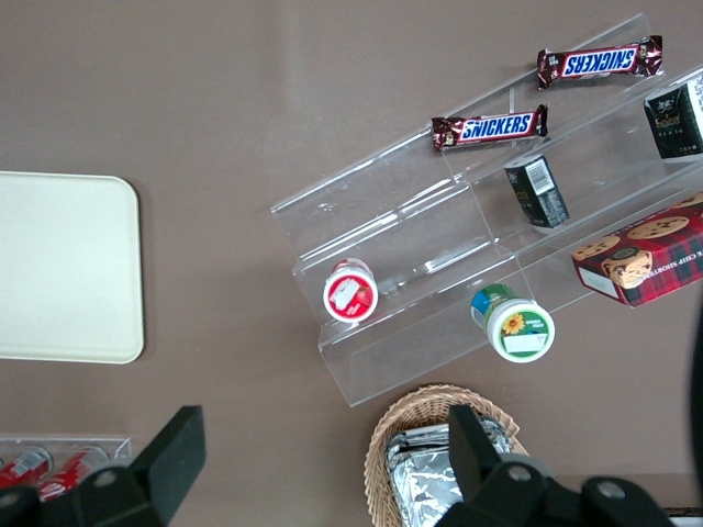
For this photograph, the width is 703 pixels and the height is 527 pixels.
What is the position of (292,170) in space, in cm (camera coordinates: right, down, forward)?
(-8.3, -11.3, 54.9)

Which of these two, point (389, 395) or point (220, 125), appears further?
point (389, 395)

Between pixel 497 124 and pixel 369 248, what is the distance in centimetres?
21.1

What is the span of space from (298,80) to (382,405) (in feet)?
1.441

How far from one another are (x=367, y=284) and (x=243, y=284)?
0.783 feet

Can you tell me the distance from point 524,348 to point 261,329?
1.171ft

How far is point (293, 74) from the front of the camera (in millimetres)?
531

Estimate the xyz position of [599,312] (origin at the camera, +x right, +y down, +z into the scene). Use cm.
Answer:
(31.4, 6.8, 57.1)

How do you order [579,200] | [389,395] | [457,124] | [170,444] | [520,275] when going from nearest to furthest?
1. [170,444]
2. [520,275]
3. [457,124]
4. [579,200]
5. [389,395]

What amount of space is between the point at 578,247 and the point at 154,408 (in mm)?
583

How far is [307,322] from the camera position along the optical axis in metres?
0.587

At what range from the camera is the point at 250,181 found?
1.816 feet

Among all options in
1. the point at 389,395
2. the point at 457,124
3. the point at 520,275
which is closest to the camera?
the point at 520,275

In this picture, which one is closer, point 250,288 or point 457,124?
point 457,124

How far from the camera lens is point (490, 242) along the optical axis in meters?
0.560

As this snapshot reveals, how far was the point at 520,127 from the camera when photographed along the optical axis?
49.9cm

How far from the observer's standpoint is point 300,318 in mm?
585

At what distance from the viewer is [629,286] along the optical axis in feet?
1.125

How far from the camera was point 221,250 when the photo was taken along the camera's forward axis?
571 millimetres

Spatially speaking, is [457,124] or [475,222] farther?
[475,222]

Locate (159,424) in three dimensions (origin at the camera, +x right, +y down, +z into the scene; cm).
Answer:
(-29.4, 24.4, 65.0)

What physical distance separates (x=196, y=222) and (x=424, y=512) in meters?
0.457

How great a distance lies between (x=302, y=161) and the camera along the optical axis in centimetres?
54.7
